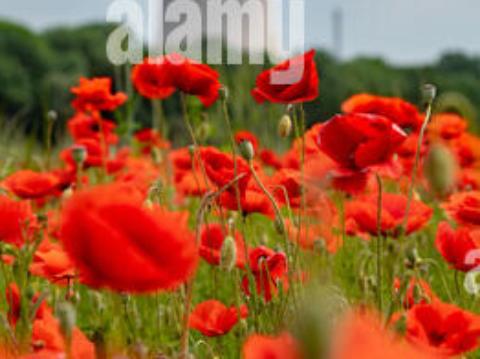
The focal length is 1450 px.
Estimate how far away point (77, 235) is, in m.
0.72
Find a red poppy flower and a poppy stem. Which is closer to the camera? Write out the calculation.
Red poppy flower: pixel (127, 242), depth ≈ 72.3 cm
Poppy stem: pixel (240, 213), depth ≈ 116.7 cm
Compare the depths: 72.3 < 116.7
Answer: red poppy flower
